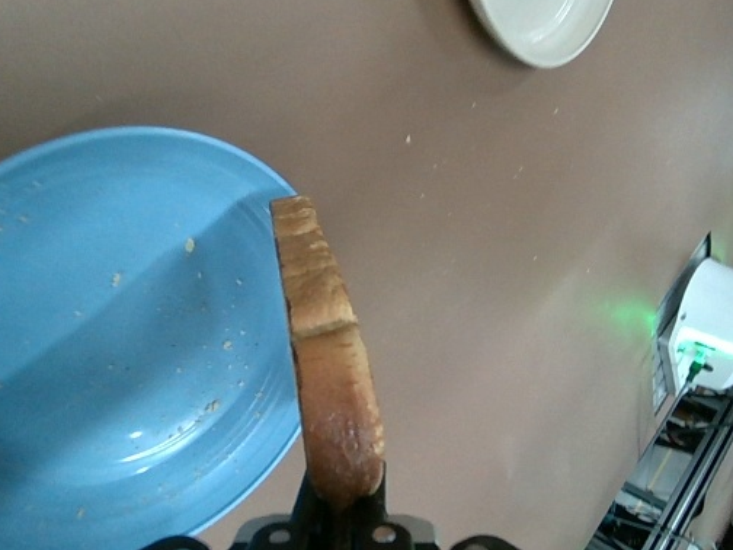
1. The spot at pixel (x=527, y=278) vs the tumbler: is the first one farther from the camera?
This image doesn't seem to have a tumbler in it.
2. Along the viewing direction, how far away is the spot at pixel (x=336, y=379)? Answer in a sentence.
Looking through the camera, the spot at pixel (x=336, y=379) is about 12.2 cm away.
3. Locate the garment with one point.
No garment in view, so I can't say.
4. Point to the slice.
(x=323, y=360)
